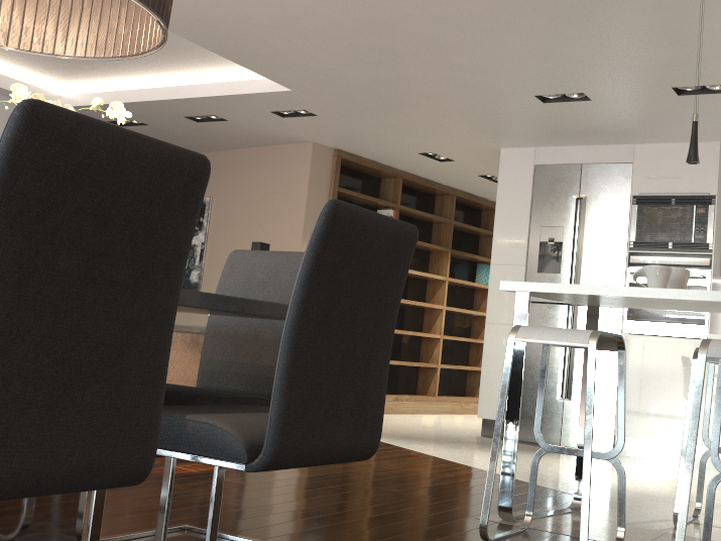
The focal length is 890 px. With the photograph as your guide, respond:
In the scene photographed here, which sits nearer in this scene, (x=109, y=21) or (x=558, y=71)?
(x=109, y=21)

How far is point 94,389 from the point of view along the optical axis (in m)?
1.43

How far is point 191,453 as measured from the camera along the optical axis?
1.93 m

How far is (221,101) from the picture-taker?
7270 mm

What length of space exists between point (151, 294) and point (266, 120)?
6.38 m

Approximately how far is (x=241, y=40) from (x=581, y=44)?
2.14 metres

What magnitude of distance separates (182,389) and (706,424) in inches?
102

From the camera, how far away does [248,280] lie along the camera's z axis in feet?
10.2

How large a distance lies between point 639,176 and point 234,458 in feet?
19.0

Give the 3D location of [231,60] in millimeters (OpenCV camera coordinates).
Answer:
(-862, -1426, 6133)

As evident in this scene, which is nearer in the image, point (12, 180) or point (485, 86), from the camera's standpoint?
point (12, 180)

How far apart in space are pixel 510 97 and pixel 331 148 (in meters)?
2.68

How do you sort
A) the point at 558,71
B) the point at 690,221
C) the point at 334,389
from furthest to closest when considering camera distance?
1. the point at 690,221
2. the point at 558,71
3. the point at 334,389

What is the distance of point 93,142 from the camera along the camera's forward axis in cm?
135

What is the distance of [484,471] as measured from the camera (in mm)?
5192

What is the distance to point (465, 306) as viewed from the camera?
10479 millimetres

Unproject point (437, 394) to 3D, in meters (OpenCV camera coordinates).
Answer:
(0.84, 1.35, 9.68)

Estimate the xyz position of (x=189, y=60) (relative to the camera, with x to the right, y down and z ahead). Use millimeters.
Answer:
(-1284, -1596, 6901)

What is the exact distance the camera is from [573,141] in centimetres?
718

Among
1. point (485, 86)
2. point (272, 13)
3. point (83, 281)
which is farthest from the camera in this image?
point (485, 86)

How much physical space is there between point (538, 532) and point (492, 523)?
208 millimetres

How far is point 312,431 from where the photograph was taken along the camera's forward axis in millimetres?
1894

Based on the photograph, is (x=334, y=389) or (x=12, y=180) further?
(x=334, y=389)
